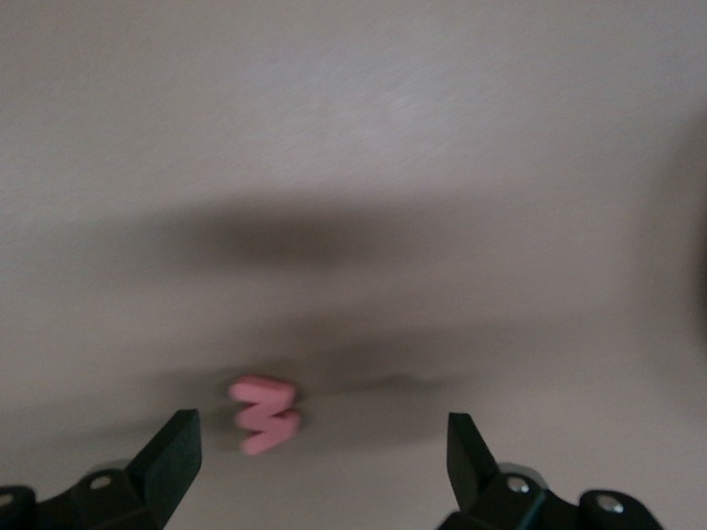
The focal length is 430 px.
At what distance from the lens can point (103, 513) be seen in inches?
3.73

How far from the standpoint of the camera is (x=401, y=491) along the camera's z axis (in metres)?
0.204

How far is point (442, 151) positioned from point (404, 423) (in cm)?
12.2

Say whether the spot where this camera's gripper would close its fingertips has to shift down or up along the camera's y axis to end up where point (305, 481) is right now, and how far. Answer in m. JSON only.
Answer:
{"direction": "down", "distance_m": 0.042}

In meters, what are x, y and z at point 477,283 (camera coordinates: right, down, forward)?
(0.053, 0.007, 0.186)

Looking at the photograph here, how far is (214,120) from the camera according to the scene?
169mm

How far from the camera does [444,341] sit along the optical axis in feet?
0.625

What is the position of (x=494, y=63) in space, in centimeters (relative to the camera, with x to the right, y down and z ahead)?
(5.5, -8.1, 16.9)

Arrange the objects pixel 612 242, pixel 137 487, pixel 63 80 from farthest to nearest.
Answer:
pixel 612 242 > pixel 63 80 > pixel 137 487

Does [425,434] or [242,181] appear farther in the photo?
[425,434]

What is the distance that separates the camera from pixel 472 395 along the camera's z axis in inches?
7.71

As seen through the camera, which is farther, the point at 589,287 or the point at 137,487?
the point at 589,287

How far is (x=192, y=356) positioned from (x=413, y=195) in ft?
0.388

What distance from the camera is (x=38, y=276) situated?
0.178m

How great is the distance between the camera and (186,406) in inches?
7.56

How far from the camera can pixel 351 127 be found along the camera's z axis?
0.172 meters

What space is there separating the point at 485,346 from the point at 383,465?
2.92 inches

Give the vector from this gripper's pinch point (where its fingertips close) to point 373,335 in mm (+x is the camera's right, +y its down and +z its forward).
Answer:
(19, -30, 25)

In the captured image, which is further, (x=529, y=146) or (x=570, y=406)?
(x=570, y=406)

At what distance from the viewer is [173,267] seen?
18.0cm

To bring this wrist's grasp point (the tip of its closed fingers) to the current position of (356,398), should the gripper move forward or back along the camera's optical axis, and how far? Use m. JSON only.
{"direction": "forward", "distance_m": 0.030}

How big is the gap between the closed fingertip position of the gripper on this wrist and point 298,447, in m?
0.045

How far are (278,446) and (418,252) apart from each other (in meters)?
0.110

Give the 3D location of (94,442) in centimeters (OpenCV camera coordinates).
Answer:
(-12.0, 8.0, 19.3)

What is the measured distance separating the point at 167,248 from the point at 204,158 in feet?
0.134

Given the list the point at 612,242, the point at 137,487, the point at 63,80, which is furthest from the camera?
the point at 612,242

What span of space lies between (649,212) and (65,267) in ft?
0.817
